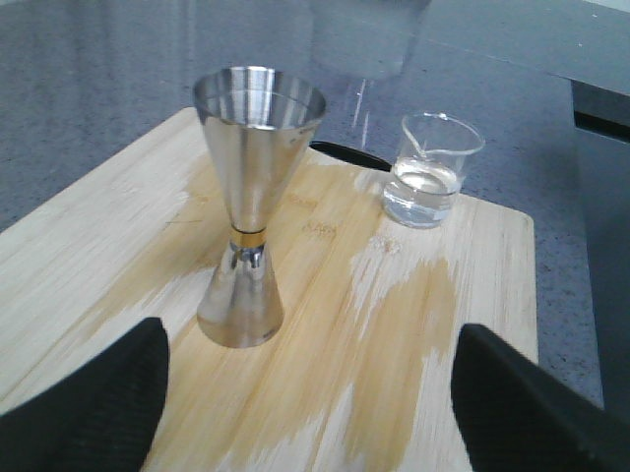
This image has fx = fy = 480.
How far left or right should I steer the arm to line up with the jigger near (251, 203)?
left: 22 millimetres

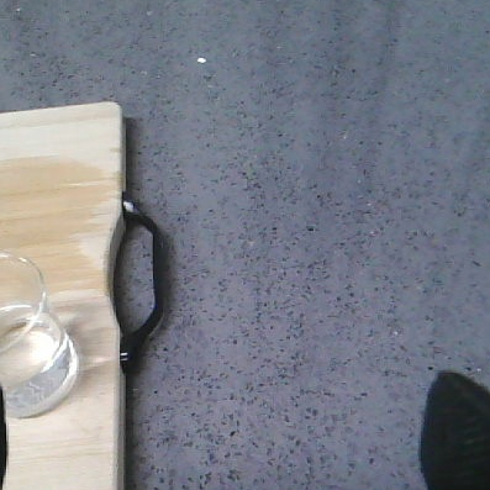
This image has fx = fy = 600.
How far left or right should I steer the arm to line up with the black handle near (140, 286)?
left: 42 millimetres

